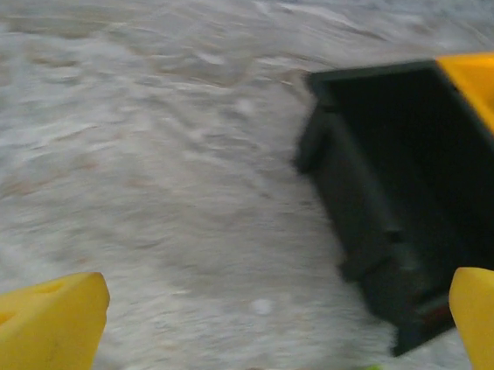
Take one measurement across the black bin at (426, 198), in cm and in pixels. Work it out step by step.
Real span ≈ 13.1 cm
Edge pixels: (335, 231), (489, 131)
Apparent span = √((489 - 335)² + (231 - 131)²) = 184 px
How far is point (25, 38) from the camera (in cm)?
31.1
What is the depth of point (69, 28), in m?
0.328
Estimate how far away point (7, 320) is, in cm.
6.7
